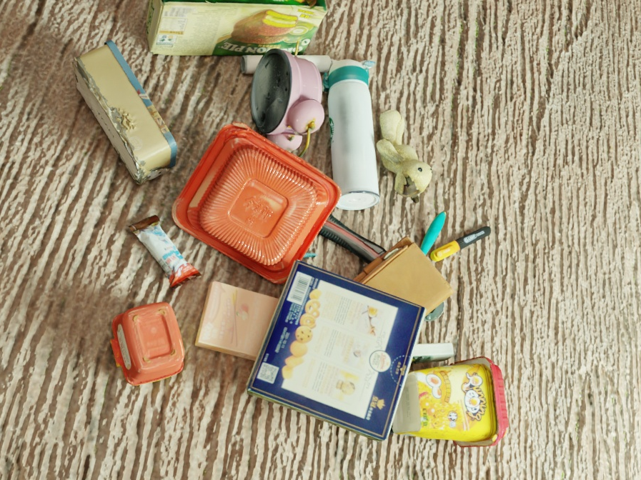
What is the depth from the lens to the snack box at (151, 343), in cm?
78.4
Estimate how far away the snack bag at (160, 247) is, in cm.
85.0
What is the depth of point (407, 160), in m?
0.948
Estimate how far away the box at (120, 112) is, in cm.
85.2
